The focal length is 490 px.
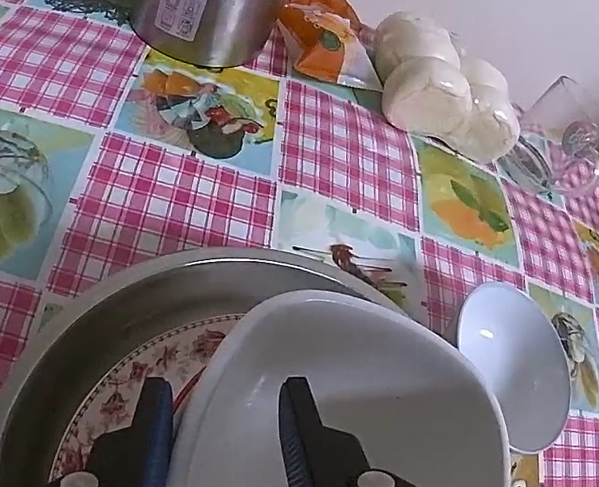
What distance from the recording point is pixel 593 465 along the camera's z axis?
0.348m

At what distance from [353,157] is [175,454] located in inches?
12.67

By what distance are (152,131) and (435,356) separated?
24.7 cm

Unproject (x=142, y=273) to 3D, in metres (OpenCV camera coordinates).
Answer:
(-0.066, 0.013, 0.200)

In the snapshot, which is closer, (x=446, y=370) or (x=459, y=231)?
(x=446, y=370)

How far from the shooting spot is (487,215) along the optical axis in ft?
1.423

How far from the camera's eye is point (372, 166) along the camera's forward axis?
1.295ft

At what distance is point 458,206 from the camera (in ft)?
1.376

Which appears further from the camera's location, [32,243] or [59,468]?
[32,243]

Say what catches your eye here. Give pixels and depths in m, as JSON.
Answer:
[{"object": "metal dish", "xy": [65, 350], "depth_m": 0.173}, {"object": "orange packet", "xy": [318, 30], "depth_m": 0.406}, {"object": "large white bowl", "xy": [412, 424], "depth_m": 0.161}]

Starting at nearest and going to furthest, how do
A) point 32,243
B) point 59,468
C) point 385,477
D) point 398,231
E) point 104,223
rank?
point 385,477 → point 59,468 → point 32,243 → point 104,223 → point 398,231

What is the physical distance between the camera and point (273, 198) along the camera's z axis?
1.096 ft

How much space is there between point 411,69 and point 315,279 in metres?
0.252

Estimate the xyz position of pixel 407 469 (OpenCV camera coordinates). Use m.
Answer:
(0.040, 0.078, 0.157)

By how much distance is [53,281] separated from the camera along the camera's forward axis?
0.238m

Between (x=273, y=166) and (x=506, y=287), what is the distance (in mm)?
185

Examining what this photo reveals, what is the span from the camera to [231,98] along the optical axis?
37.4cm

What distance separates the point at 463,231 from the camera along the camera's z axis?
407 mm
